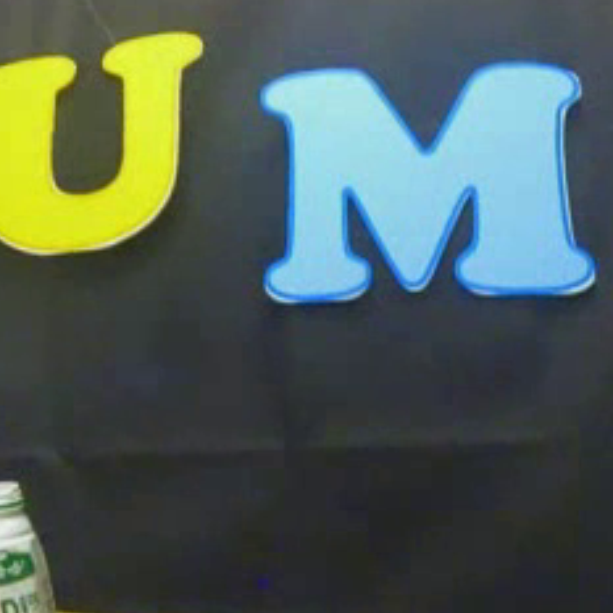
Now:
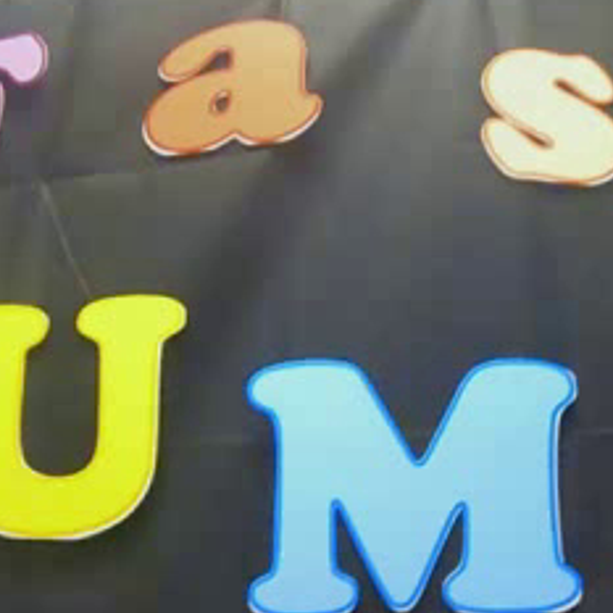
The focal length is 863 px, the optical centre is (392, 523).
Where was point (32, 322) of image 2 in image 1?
[61, 68]
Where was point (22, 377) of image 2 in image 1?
[52, 114]
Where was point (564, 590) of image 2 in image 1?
[577, 271]
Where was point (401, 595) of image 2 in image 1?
[413, 275]
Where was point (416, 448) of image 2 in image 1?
[425, 140]
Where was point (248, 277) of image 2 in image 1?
[261, 15]
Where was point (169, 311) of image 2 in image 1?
[187, 44]
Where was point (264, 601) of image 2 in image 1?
[280, 284]
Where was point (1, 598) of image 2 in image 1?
[34, 316]
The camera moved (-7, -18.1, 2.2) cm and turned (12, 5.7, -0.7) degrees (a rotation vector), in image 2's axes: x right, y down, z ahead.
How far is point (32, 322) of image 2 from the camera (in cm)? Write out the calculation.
Same point in image 1: (61, 68)
Lens distortion: too large to triangulate
Estimated depth ~ 88.1 cm
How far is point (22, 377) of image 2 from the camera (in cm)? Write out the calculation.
Same point in image 1: (52, 114)
Lens distortion: too large to triangulate
Estimated depth ~ 88.0 cm
